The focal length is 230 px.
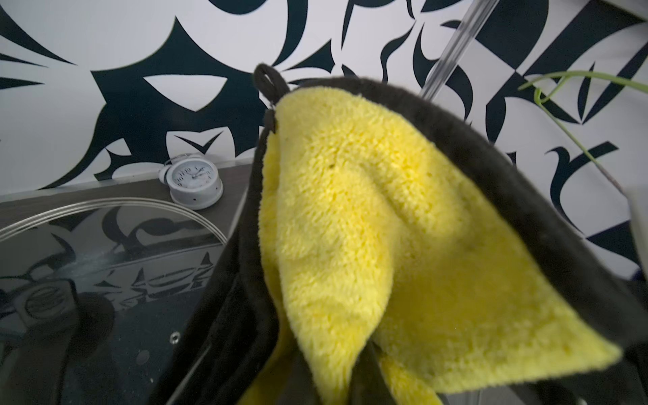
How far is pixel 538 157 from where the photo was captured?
0.47 metres

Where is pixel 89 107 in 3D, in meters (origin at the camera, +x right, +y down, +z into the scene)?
(-0.355, -0.120, 0.333)

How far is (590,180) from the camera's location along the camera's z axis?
0.42m

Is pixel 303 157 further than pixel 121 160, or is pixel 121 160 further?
pixel 121 160

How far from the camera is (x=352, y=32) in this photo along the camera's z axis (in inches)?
17.54

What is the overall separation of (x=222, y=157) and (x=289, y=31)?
0.903 ft

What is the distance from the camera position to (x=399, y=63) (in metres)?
0.56

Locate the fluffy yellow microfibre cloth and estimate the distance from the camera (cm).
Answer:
(367, 227), 6.1 cm

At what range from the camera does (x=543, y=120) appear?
457mm

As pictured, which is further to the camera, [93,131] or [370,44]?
[370,44]

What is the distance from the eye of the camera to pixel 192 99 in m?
0.39

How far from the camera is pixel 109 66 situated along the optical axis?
311mm

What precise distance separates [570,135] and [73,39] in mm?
781

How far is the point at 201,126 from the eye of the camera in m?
0.43

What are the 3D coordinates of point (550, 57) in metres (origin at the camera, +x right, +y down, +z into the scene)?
(0.424, -0.247, 0.433)

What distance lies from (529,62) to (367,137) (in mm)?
612

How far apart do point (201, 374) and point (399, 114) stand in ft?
0.33

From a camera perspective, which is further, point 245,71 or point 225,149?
point 225,149
